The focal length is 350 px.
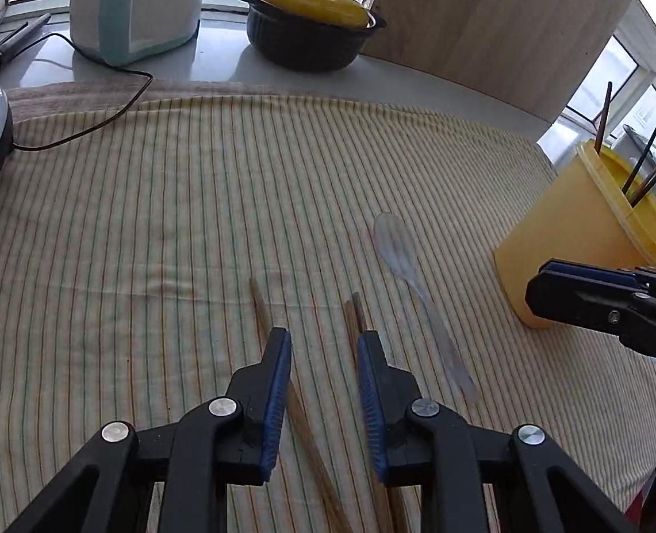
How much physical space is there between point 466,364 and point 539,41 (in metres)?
0.637

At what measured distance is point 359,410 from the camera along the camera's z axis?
19.4 cm

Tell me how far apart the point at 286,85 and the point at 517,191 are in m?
0.309

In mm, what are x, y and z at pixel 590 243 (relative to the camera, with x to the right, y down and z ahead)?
(185, -14, 200)

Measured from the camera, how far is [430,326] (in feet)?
0.796

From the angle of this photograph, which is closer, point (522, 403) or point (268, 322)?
point (268, 322)

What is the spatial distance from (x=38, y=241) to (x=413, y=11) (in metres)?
0.550

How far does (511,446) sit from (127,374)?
17.5cm

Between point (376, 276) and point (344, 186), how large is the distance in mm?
85

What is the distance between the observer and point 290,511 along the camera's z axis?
15.1 cm

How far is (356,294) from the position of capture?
23.3 cm

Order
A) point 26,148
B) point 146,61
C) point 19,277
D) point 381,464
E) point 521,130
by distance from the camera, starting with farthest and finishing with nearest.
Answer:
point 521,130 > point 146,61 > point 26,148 > point 19,277 > point 381,464

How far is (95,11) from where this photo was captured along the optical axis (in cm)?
22.3

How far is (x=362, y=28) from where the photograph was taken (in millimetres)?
339

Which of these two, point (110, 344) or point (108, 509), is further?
point (110, 344)

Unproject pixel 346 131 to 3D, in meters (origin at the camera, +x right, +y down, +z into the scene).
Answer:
(0.018, -0.132, 0.331)

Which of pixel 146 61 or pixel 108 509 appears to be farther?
pixel 146 61

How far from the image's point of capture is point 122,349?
164 millimetres

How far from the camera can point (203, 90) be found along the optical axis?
0.983 feet

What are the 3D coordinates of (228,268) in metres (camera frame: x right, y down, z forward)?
(-0.061, 0.002, 0.214)

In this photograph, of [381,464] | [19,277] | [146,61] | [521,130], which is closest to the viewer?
[381,464]

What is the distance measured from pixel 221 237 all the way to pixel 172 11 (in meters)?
0.274

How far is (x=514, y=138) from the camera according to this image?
47.8 centimetres
